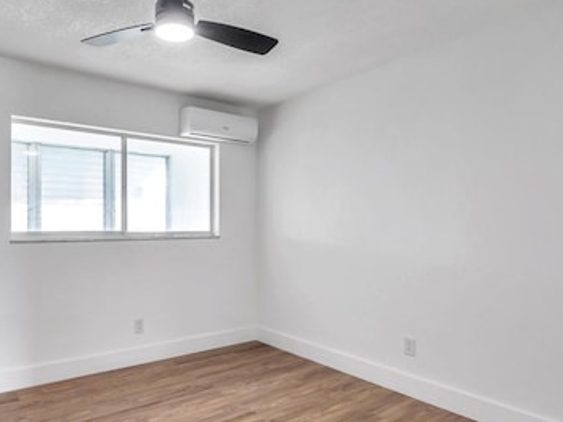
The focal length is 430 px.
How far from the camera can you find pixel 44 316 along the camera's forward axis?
3061 mm

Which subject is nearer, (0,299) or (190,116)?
(0,299)

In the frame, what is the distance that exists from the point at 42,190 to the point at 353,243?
2.55 m

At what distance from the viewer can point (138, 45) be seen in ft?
9.34

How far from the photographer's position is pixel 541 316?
2671 millimetres

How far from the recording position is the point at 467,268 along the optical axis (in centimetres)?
298

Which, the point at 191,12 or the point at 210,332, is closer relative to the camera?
the point at 191,12

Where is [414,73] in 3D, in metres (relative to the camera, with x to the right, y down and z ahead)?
(0.91, -0.98, 3.26)

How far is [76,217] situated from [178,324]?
1345mm

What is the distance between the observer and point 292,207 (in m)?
4.17

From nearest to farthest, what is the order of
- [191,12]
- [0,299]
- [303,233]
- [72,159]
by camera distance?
[191,12]
[0,299]
[72,159]
[303,233]

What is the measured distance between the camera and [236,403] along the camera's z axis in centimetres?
290

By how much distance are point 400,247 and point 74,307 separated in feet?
8.39

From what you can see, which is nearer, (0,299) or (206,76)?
(0,299)

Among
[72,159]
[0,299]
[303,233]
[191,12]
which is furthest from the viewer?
[303,233]

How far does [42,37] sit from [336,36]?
1.90m

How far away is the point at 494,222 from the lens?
2864mm

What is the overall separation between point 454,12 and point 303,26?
0.85 metres

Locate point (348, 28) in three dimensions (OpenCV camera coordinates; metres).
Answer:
(0.39, -1.13, 2.79)

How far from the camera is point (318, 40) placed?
2.94 meters

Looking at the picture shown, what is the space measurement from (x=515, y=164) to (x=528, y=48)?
2.17 feet

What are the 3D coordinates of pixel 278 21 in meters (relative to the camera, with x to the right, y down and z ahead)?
(-0.04, -1.13, 2.62)

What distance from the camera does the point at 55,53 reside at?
9.43 ft
